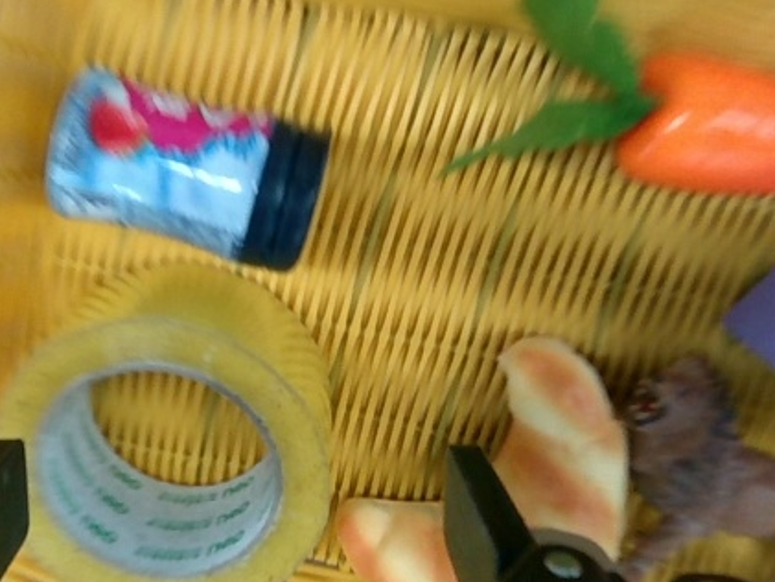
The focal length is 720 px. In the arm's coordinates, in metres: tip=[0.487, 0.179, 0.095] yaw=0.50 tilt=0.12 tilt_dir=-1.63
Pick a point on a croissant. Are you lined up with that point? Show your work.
Croissant: at (562, 439)
Where the gripper would land: (265, 354)
Error right in the image ≈ 0.097 m
Error up in the image ≈ -0.037 m
Image right, in the arm's axes = (cos(yaw), sin(yaw)) = (cos(0.50), sin(0.50)) = (0.878, 0.479)
Image up, in the arm's axes = (-sin(yaw), cos(yaw)) = (-0.479, 0.878)
Move = error right · image right + error up · image up = 0.097 · (0.878, 0.479) + (-0.037) · (-0.479, 0.878) = (0.103, 0.014) m
Target = tip + move = (0.487, 0.179) + (0.103, 0.014) = (0.590, 0.193) m
Distance to move = √(0.103² + 0.014²) = 0.104 m
Lined up (within 0.02 m)? 0.104 ≥ 0.02, so no
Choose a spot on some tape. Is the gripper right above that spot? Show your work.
Tape: at (291, 404)
Where the gripper would land: (265, 354)
Error right in the image ≈ 0.008 m
Error up in the image ≈ -0.015 m
Image right, in the arm's axes = (cos(yaw), sin(yaw)) = (cos(0.50), sin(0.50)) = (0.878, 0.479)
Image up, in the arm's axes = (-sin(yaw), cos(yaw)) = (-0.479, 0.878)
Move = error right · image right + error up · image up = 0.008 · (0.878, 0.479) + (-0.015) · (-0.479, 0.878) = (0.014, -0.009) m
Target = tip + move = (0.487, 0.179) + (0.014, -0.009) = (0.501, 0.170) m
Distance to move = √(0.014² + (-0.009)²) = 0.017 m
Lined up (within 0.02 m)? 0.017 < 0.02, so yes
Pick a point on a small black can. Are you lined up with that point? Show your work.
Small black can: at (183, 166)
Where the gripper would land: (265, 354)
Error right in the image ≈ -0.022 m
Error up in the image ≈ 0.059 m
Image right, in the arm's axes = (cos(yaw), sin(yaw)) = (cos(0.50), sin(0.50)) = (0.878, 0.479)
Image up, in the arm's axes = (-sin(yaw), cos(yaw)) = (-0.479, 0.878)
Move = error right · image right + error up · image up = -0.022 · (0.878, 0.479) + 0.059 · (-0.479, 0.878) = (-0.048, 0.041) m
Target = tip + move = (0.487, 0.179) + (-0.048, 0.041) = (0.439, 0.220) m
Distance to move = √((-0.048)² + 0.041²) = 0.063 m
Lined up (within 0.02 m)? 0.063 ≥ 0.02, so no
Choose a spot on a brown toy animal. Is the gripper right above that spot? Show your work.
Brown toy animal: at (728, 479)
Where the gripper would land: (265, 354)
Error right in the image ≈ 0.153 m
Error up in the image ≈ -0.051 m
Image right, in the arm's axes = (cos(yaw), sin(yaw)) = (cos(0.50), sin(0.50)) = (0.878, 0.479)
Image up, in the arm's axes = (-sin(yaw), cos(yaw)) = (-0.479, 0.878)
Move = error right · image right + error up · image up = 0.153 · (0.878, 0.479) + (-0.051) · (-0.479, 0.878) = (0.159, 0.029) m
Target = tip + move = (0.487, 0.179) + (0.159, 0.029) = (0.646, 0.208) m
Distance to move = √(0.159² + 0.029²) = 0.162 m
Lined up (within 0.02 m)? 0.162 ≥ 0.02, so no
